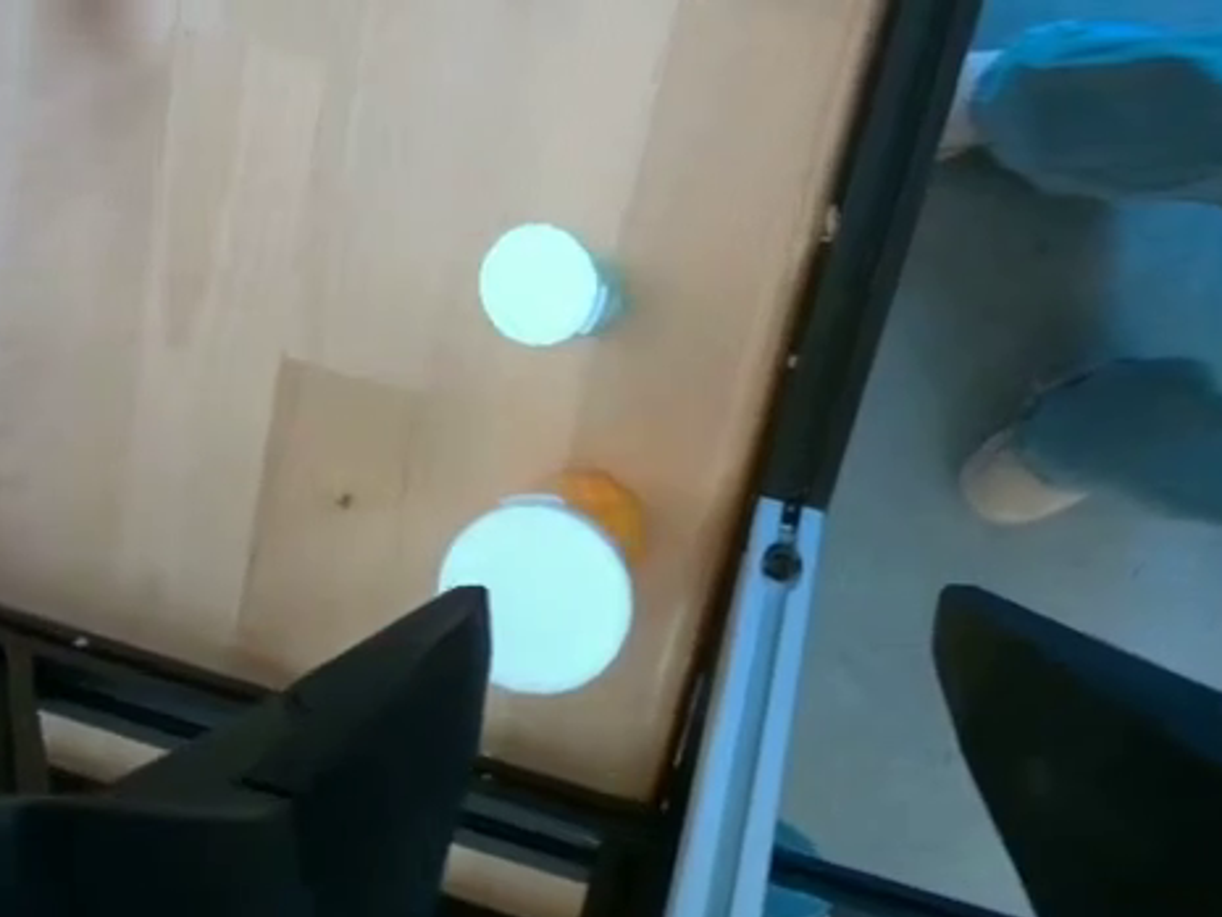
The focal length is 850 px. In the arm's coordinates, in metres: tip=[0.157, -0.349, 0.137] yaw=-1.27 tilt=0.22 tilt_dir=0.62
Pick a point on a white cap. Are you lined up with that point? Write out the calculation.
White cap: pixel (534, 553)
Going straight down, the gripper lands at: (699, 479)
Gap right in the image ≈ -0.037 m
Gap up in the image ≈ -0.008 m
Image right, in the arm's axes = (cos(yaw), sin(yaw)) = (cos(-1.27), sin(-1.27)) = (0.296, -0.955)
Image up, in the arm's axes = (-sin(yaw), cos(yaw)) = (0.955, 0.296)
Move = gap right × image right + gap up × image up = -0.037 × (0.296, -0.955) + (-0.008) × (0.955, 0.296) = (-0.019, 0.033) m
New position = tip + move = (0.157, -0.349) + (-0.019, 0.033) = (0.138, -0.316) m
Length of the move = √((-0.019)² + 0.033²) = 0.038 m
Lined up (within 0.02 m)? 0.038 ≥ 0.02, so no
